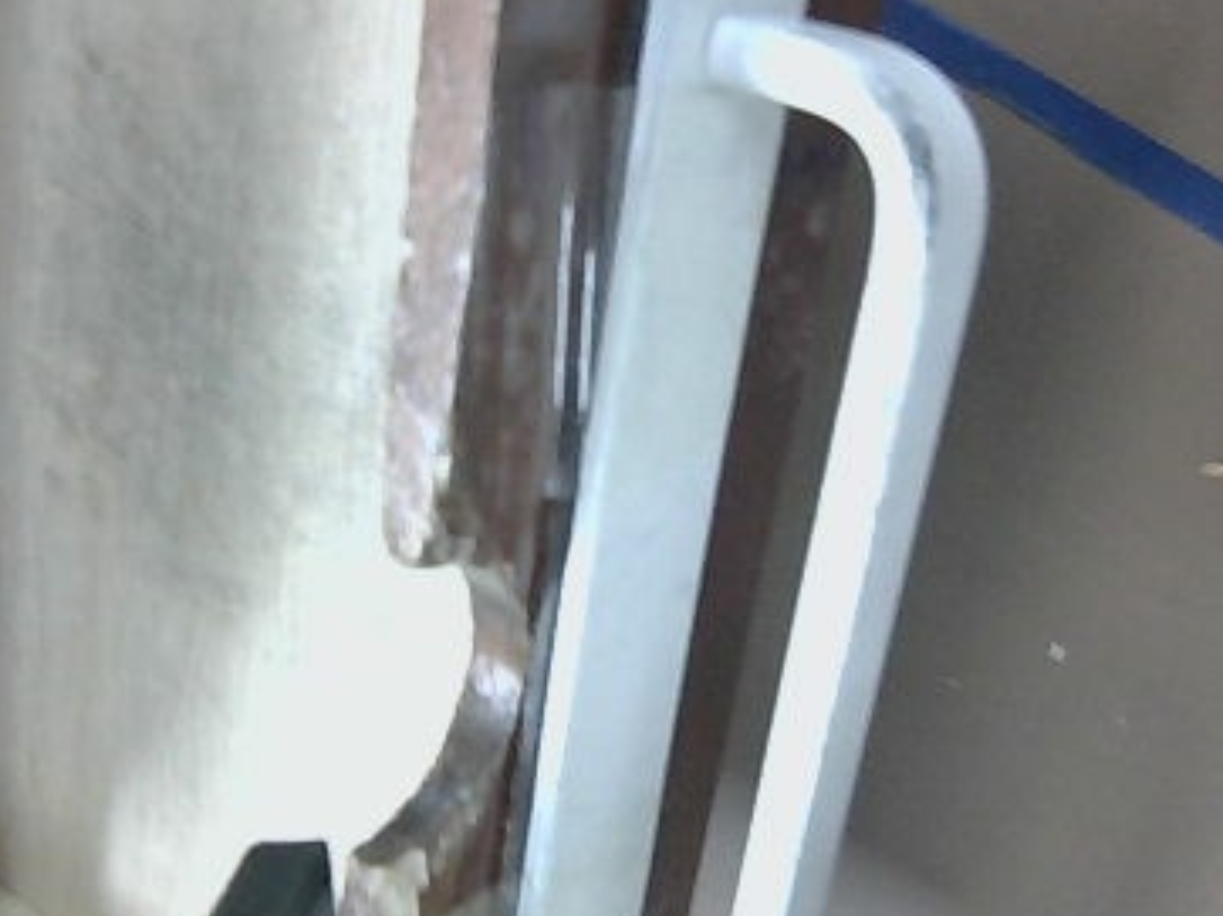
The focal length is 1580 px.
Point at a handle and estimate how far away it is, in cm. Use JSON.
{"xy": [728, 49], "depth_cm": 16.2}
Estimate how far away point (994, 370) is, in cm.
31.8
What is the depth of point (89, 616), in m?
0.321
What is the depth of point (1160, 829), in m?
0.317
